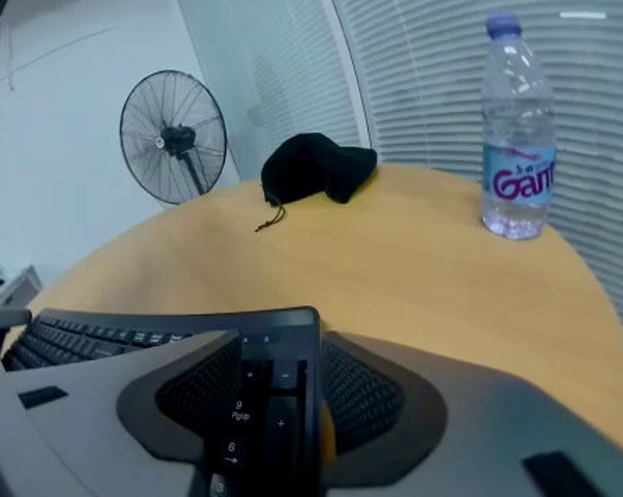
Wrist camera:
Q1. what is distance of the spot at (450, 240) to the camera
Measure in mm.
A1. 194 mm.

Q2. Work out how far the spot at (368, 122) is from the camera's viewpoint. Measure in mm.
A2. 561 mm.

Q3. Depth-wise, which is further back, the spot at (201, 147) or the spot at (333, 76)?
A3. The spot at (201, 147).

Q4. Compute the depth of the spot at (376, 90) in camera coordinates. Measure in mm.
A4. 483 mm.

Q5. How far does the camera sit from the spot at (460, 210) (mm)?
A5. 232 mm.

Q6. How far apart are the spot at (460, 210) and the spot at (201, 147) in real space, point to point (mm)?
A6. 1208 mm.

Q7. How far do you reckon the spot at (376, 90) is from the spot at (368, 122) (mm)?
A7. 98 mm.

